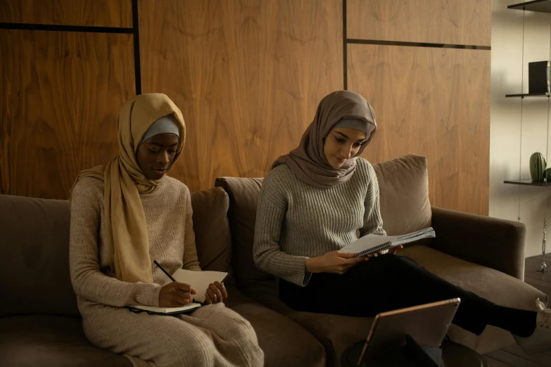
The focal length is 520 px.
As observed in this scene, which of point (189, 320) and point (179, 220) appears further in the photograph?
point (179, 220)

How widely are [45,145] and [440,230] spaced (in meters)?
1.96

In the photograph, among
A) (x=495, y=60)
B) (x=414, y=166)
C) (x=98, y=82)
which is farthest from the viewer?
(x=495, y=60)

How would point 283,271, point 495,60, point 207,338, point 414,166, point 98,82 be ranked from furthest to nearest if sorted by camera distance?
point 495,60
point 414,166
point 98,82
point 283,271
point 207,338

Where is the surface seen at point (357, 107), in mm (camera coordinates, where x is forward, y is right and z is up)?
(2033, 320, 296)

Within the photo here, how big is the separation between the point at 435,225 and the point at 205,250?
4.22 ft

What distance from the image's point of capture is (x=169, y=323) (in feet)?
5.03

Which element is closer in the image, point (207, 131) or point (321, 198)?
point (321, 198)

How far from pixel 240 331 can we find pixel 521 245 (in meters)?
1.52

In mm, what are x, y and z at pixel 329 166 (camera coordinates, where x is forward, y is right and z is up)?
(2125, 222, 71)

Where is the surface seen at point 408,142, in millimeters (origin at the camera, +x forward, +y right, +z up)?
(3195, 819, 254)

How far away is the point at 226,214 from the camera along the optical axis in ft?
7.32

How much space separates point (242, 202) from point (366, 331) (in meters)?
0.79

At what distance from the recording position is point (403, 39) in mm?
3123

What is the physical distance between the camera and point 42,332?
1.73 metres

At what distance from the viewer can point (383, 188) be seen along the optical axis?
8.70 ft

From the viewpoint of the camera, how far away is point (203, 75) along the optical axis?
2.55 m

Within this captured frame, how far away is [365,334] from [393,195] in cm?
98

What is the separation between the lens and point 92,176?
1806mm

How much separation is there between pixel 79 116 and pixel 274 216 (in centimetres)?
101

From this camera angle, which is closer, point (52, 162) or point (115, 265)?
point (115, 265)

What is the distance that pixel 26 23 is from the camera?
2.18 m

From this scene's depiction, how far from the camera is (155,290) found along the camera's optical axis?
1621 millimetres
